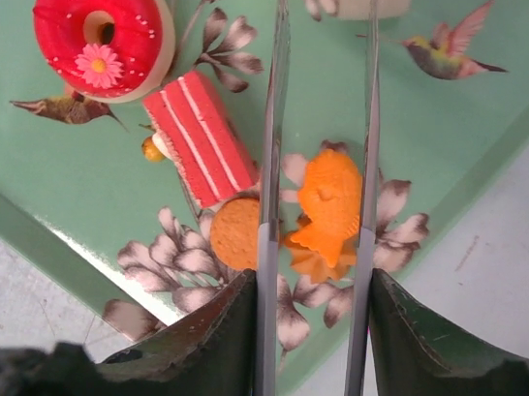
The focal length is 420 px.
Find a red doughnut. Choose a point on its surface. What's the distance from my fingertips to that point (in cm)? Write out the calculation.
Where the fingertips would meet: at (312, 276), depth: about 14.9 cm
Red doughnut: at (104, 32), depth: about 21.3 cm
Ahead = object depth - fingertip depth = 21.3 - 14.9 = 6.4 cm
Right of the fingertips: about -10.8 cm
Down from the fingertips: about -11.8 cm
Distance = sqrt(ahead^2 + right^2 + down^2) = sqrt(6.4^2 + (-10.8)^2 + (-11.8)^2) = 17.2 cm
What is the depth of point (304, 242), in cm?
23.0
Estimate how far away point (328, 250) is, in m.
0.230
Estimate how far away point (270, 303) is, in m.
0.133
